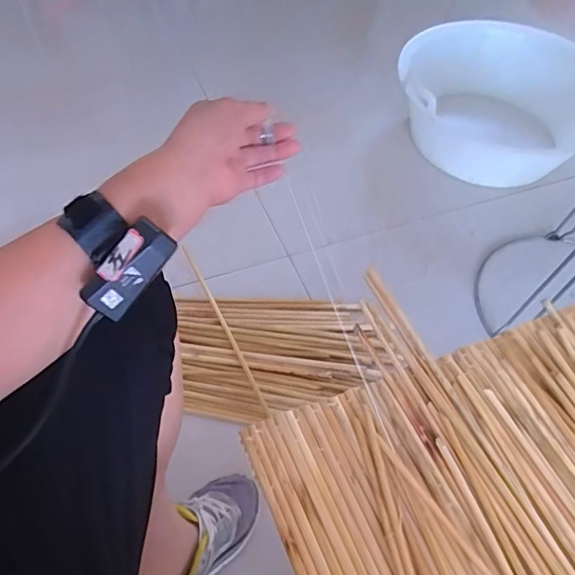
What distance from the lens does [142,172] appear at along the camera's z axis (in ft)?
1.20

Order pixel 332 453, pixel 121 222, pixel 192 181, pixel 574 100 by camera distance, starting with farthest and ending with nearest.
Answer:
pixel 574 100
pixel 332 453
pixel 192 181
pixel 121 222

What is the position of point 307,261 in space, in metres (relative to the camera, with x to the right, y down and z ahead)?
(0.038, -0.052, 1.037)

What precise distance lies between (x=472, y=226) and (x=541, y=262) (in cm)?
15.4

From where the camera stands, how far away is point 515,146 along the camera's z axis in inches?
47.47

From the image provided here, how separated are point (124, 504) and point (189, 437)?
409 millimetres

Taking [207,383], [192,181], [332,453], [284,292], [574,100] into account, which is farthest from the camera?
[574,100]

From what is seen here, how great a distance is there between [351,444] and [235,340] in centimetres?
43.0

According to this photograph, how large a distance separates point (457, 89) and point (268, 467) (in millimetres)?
1095

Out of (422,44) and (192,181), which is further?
(422,44)

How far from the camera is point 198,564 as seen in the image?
0.58 metres

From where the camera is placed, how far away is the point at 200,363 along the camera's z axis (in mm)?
839

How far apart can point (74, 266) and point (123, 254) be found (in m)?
0.04

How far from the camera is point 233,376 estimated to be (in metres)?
0.84

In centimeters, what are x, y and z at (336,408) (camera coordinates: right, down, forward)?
(4.6, 11.7, 49.1)

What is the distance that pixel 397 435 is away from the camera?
0.48 m

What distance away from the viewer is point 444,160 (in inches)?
47.42

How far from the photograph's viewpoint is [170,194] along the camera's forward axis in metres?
0.37

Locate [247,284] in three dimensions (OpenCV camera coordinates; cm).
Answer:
(-8.4, -0.4, 103.0)

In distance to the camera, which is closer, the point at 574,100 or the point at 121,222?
the point at 121,222

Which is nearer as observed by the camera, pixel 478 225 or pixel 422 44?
pixel 478 225

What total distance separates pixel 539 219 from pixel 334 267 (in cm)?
45.9

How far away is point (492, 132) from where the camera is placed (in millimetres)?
1217
